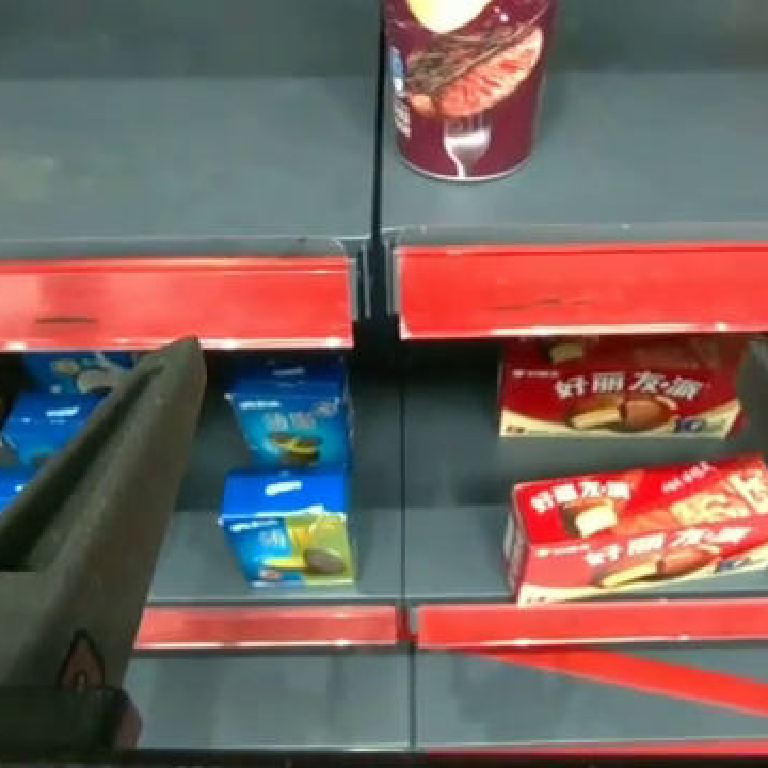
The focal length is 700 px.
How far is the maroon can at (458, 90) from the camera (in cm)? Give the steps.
Physical size ~ 6.3 cm
Edge pixels: (391, 90), (540, 90)
Apparent size = 540 - 391 = 149 px
Depth = focal length * physical size / apparent size = 700 * 6.3 / 149 = 29.6 cm
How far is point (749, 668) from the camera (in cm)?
88.1
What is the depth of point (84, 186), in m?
0.32
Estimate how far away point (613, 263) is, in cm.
29.0
